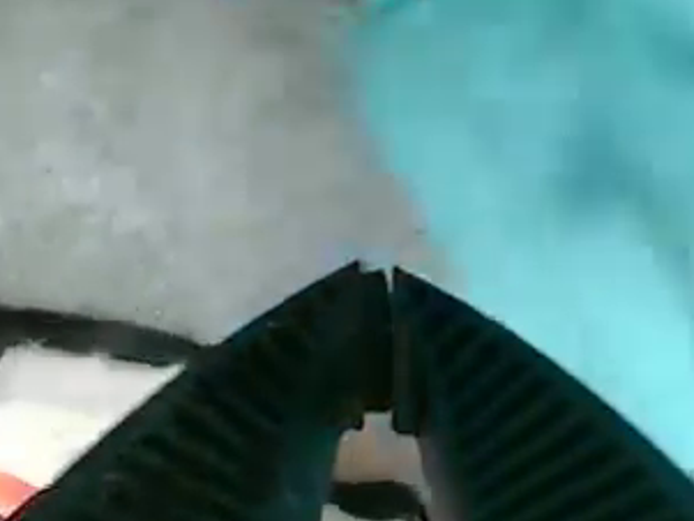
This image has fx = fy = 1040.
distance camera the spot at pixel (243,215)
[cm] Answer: The camera sees the spot at pixel (243,215) at a depth of 17.4 centimeters.
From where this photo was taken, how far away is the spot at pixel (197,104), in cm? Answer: Seen from the camera, the spot at pixel (197,104) lies at a depth of 15.7 centimeters.
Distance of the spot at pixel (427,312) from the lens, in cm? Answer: The z-distance from the camera to the spot at pixel (427,312) is 12.7 centimeters.
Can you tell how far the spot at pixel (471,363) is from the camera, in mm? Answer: The spot at pixel (471,363) lies at roughly 116 millimeters from the camera.
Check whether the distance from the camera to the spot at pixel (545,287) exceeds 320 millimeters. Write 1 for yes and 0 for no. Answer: 0
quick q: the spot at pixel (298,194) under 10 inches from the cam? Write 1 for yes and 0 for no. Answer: 1
